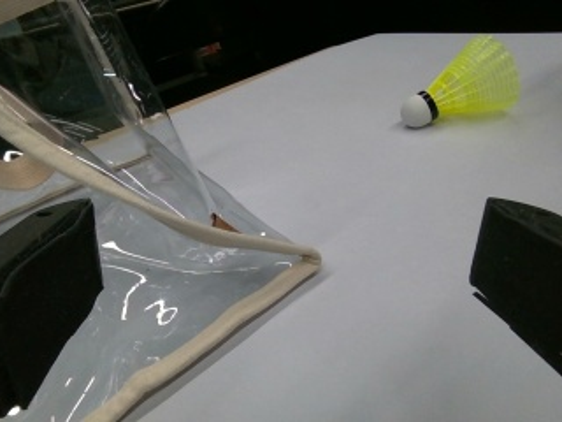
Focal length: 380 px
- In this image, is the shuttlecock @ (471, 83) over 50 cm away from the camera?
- no
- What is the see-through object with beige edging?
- It looks like a clear plastic bag or pouch with beige fabric trim.
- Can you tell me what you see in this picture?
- I see a clear plastic bag with beige trim and a bright yellow shuttlecock with a white tip on a pale surface, with dark gripper fingers at both sides.
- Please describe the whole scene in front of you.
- My two dark gripper fingers show at the left and right edges, above a pale grey-white tabletop. A clear, shiny plastic bag with beige edging takes up the left side, and a yellow shuttlecock with a white tip lies on its side toward the upper right. Beyond the table, the background is mostly dark.
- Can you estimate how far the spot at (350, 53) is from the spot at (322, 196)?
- about 41.3 cm
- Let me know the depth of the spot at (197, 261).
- about 22.3 cm
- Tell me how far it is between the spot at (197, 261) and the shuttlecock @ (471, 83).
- about 25.7 cm
